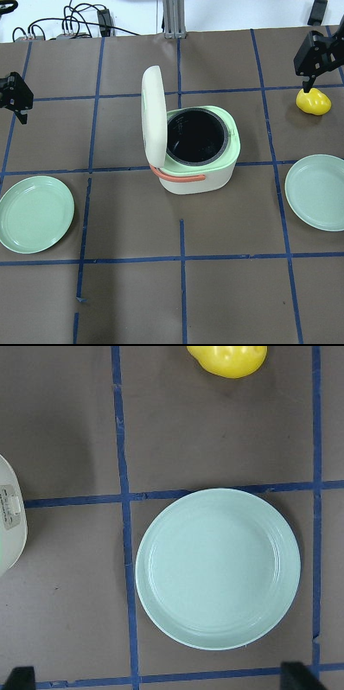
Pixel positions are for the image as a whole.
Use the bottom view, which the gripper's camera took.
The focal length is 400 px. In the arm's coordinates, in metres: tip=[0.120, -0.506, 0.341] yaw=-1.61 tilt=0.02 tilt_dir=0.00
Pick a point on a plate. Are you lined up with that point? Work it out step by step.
Plate: pixel (219, 566)
Going straight down, the gripper lands at: (136, 556)
Offset right in the picture ~ 0.103 m
Offset up in the picture ~ -0.018 m
Picture right, in the arm's axes = (cos(yaw), sin(yaw)) = (cos(-1.61), sin(-1.61)) = (-0.039, -0.999)
Picture up, in the arm's axes = (-sin(yaw), cos(yaw)) = (0.999, -0.039)
Move = offset right * picture right + offset up * picture up = 0.103 * (-0.039, -0.999) + (-0.018) * (0.999, -0.039) = (-0.022, -0.102) m
Goal = tip + move = (0.120, -0.506) + (-0.022, -0.102) = (0.098, -0.608) m
Length of the move = sqrt((-0.022)**2 + (-0.102)**2) = 0.104 m
Lined up (within 0.02 m)? 0.104 >= 0.02, so no
